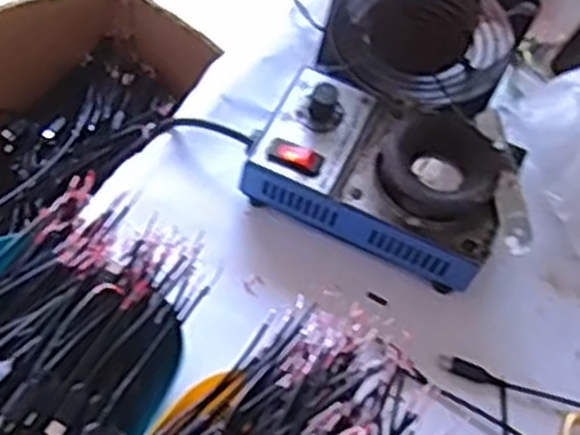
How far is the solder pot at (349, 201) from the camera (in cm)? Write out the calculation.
Opposite edges: (270, 119), (526, 238)
Actual span ≈ 17.2 cm
Apparent span = √((526 - 270)² + (238 - 119)²) = 282 px
Focal length ≈ 880 px
Depth = focal length · actual span / apparent span = 880 · 17.2 / 282 = 53.7 cm
